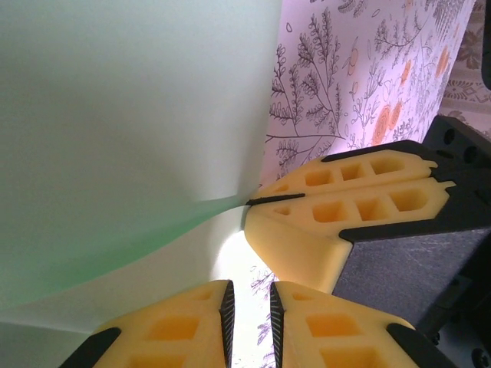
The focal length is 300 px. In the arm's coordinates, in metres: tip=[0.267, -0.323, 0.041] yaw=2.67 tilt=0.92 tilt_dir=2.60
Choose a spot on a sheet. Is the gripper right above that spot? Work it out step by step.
Sheet: at (130, 115)
Going straight down, the gripper lands at: (199, 261)
Offset right in the picture ≈ -0.014 m
Offset up in the picture ≈ 0.057 m
Picture right, in the arm's axes = (cos(yaw), sin(yaw)) = (cos(2.67), sin(2.67)) = (-0.891, 0.454)
Picture up, in the arm's axes = (-sin(yaw), cos(yaw)) = (-0.454, -0.891)
Move = offset right × picture right + offset up × picture up = -0.014 × (-0.891, 0.454) + 0.057 × (-0.454, -0.891) = (-0.013, -0.057) m
Target = tip + move = (0.267, -0.323) + (-0.013, -0.057) = (0.254, -0.380) m
Length of the move = √((-0.013)² + (-0.057)²) = 0.058 m
Lined up (within 0.02 m)? 0.058 ≥ 0.02, so no
